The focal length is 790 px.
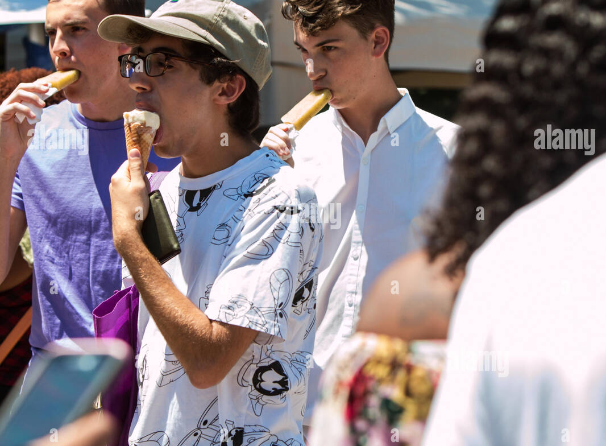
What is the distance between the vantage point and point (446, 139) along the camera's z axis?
3114mm

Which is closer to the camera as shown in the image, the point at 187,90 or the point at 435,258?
the point at 435,258

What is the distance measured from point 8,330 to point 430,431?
288cm

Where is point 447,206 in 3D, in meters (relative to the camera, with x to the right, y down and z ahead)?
(0.21, -0.02, 1.14)

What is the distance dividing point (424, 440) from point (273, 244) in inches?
44.5

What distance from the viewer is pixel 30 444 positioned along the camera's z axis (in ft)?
3.55

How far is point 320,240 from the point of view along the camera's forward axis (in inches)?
90.1

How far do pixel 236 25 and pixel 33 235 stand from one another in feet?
3.63

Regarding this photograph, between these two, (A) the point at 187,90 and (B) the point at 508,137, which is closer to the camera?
(B) the point at 508,137

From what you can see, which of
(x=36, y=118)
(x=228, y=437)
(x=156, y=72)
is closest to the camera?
(x=228, y=437)

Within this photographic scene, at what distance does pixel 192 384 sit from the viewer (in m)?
2.00

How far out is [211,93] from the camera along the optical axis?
2403mm

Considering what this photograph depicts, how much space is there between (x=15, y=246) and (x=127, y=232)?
1.04 metres

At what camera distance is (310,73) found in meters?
3.17

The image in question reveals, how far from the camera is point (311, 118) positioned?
10.1 ft

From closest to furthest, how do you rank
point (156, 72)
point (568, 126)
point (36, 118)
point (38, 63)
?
point (568, 126)
point (156, 72)
point (36, 118)
point (38, 63)

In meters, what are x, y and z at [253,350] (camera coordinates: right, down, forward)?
(-0.13, 0.34, 2.09)

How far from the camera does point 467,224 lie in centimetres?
110

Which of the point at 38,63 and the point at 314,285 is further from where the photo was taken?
the point at 38,63

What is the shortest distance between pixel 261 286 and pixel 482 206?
1.02 m

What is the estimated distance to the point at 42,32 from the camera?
566 cm

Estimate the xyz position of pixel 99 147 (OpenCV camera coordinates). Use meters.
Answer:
(-0.76, -0.28, 2.98)

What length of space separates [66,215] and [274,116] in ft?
7.19
